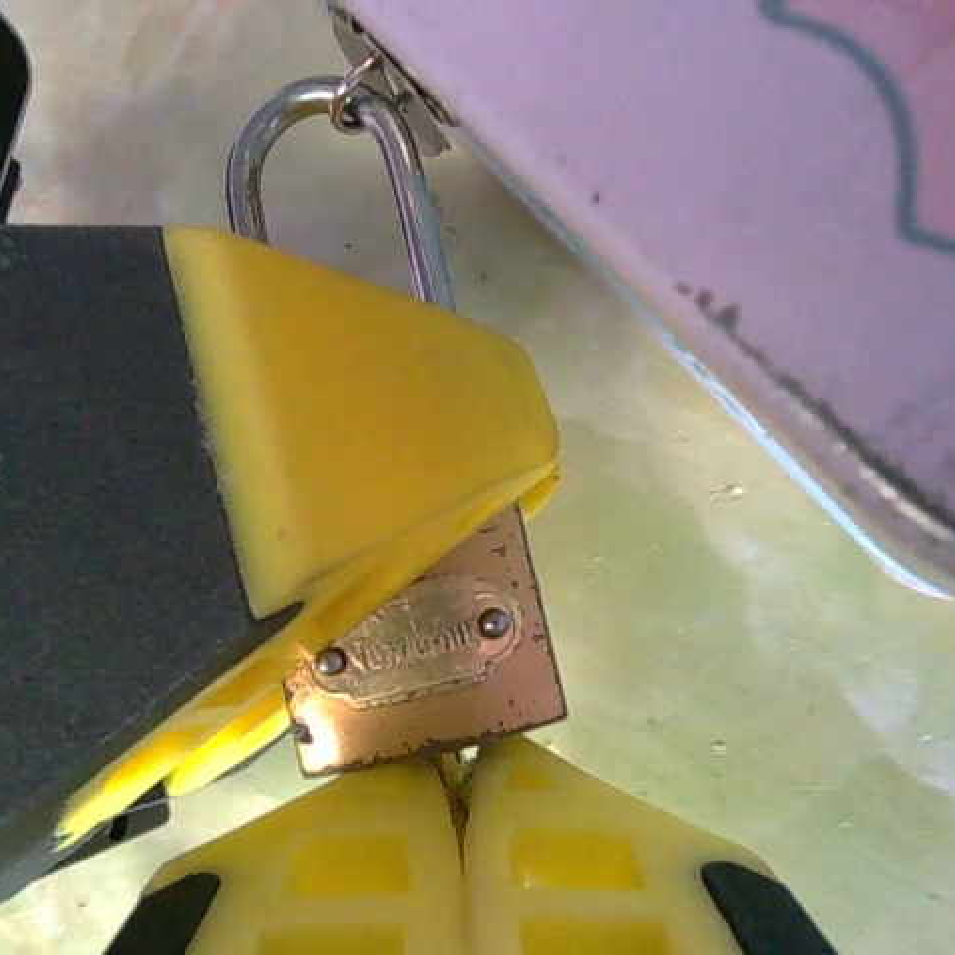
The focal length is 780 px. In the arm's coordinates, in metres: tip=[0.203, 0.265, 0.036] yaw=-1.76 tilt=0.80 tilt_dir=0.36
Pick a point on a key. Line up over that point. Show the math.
Key: pixel (452, 763)
Going straight down, the gripper lands at: (538, 757)
Offset right in the image ≈ 0.004 m
Offset up in the image ≈ 0.004 m
Image right, in the arm's axes = (cos(yaw), sin(yaw)) = (cos(-1.76), sin(-1.76)) = (-0.188, -0.982)
Image up, in the arm's axes = (-sin(yaw), cos(yaw)) = (0.982, -0.188)
Move = offset right × image right + offset up × image up = 0.004 × (-0.188, -0.982) + 0.004 × (0.982, -0.188) = (0.003, -0.005) m
Target = tip + move = (0.203, 0.265) + (0.003, -0.005) = (0.206, 0.260) m
Distance to move = √(0.003² + (-0.005)²) = 0.006 m
Lined up before the move (within 0.02 m)? 0.006 < 0.02, so yes
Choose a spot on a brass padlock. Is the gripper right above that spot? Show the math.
Brass padlock: pixel (430, 647)
Going straight down, the gripper lands at: (538, 757)
Offset right in the image ≈ 0.006 m, ignoring height (the point only appears left of the landing spot because of the viewpoint)
Offset up in the image ≈ 0.016 m
Image right, in the arm's axes = (cos(yaw), sin(yaw)) = (cos(-1.76), sin(-1.76)) = (-0.188, -0.982)
Image up, in the arm's axes = (-sin(yaw), cos(yaw)) = (0.982, -0.188)
Move = offset right × image right + offset up × image up = 0.006 × (-0.188, -0.982) + 0.016 × (0.982, -0.188) = (0.015, -0.009) m
Target = tip + move = (0.203, 0.265) + (0.015, -0.009) = (0.218, 0.256) m
Distance to move = √(0.015² + (-0.009)²) = 0.017 m
Lined up (within 0.02 m)? 0.017 < 0.02, so yes
